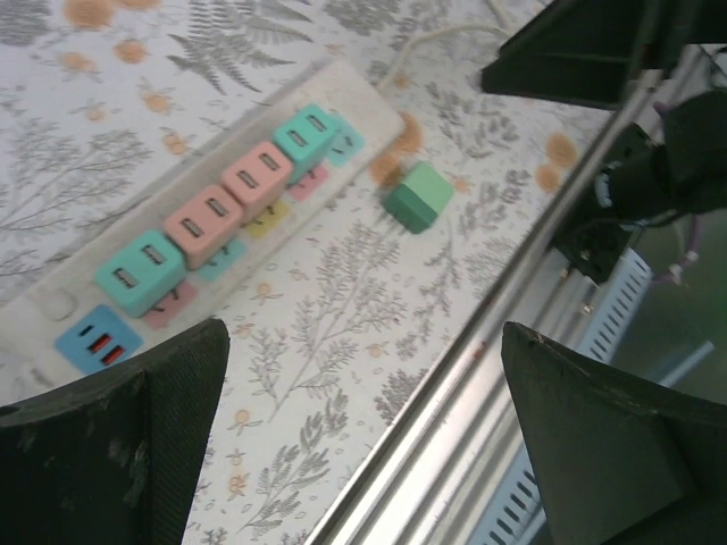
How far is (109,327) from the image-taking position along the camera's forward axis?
10.14 inches

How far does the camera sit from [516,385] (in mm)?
134

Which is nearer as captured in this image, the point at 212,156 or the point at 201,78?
the point at 212,156

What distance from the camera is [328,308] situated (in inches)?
13.28

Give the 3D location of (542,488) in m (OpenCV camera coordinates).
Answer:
(0.047, 0.056, 0.114)

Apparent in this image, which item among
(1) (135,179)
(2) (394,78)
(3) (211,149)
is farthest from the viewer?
(2) (394,78)

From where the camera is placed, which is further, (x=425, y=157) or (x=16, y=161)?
(x=425, y=157)

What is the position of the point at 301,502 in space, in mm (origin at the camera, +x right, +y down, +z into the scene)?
(-39, 156, 302)

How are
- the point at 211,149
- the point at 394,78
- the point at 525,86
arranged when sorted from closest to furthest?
1. the point at 525,86
2. the point at 211,149
3. the point at 394,78

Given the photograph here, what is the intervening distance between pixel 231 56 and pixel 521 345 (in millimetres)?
332

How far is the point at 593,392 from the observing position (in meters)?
0.088

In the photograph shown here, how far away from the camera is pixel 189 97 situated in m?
0.335

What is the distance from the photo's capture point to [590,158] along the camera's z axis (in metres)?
0.471

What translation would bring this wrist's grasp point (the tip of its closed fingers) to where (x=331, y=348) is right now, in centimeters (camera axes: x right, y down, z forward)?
(-2.2, 3.7, 18.2)

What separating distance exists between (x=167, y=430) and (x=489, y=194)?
1.203 ft

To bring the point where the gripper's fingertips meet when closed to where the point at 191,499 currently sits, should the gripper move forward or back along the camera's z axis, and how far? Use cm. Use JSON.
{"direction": "back", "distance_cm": 3.0}

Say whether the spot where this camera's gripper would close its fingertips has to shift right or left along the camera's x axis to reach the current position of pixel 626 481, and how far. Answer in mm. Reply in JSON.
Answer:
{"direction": "right", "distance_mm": 46}

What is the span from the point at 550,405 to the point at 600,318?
0.368 m

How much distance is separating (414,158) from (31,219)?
28.9 cm

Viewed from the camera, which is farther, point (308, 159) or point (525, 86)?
point (308, 159)

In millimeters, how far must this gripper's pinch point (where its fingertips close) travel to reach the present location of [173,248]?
137

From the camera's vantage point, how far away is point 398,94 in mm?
401

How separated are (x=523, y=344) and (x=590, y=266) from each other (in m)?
0.346

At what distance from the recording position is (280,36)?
1.221 ft

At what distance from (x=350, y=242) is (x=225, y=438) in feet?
0.554

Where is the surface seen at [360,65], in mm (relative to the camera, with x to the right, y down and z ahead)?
(1, -185, 394)

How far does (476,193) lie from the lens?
0.408m
